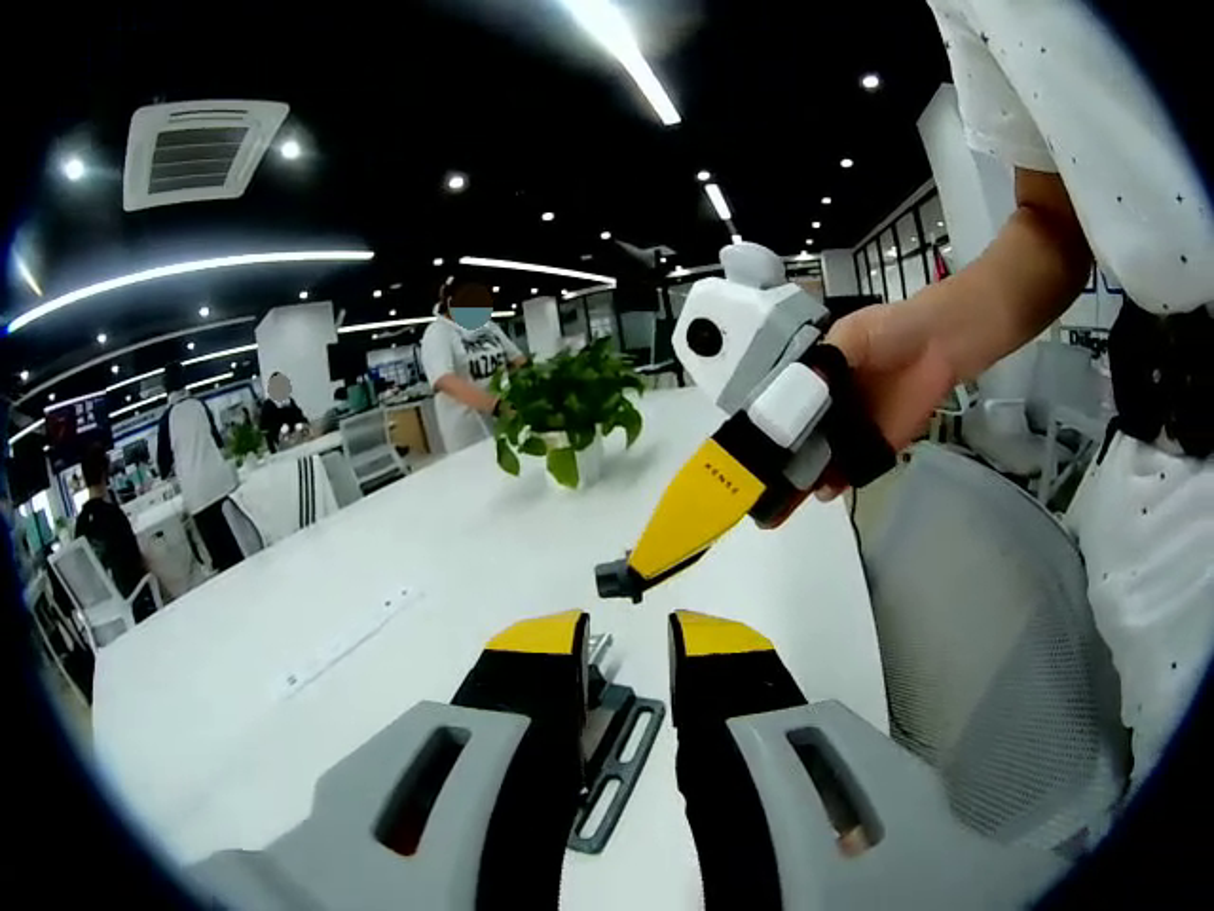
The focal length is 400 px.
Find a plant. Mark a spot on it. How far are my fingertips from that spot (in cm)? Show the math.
Where the fingertips would meet: pixel (633, 630), depth ≈ 11.6 cm
Plant: pixel (571, 397), depth ≈ 76.0 cm
Forward = object depth − fingertip depth = 76.0 − 11.6 = 64.4 cm
Right of the fingertips ≈ -9.9 cm
Down from the fingertips ≈ -14.3 cm
Total distance = √(forward² + right² + down²) = √(64.4² + (-9.9)² + (-14.3)²) = 66.7 cm
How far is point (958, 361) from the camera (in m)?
0.16
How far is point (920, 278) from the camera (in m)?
3.39
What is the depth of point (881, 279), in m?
4.56
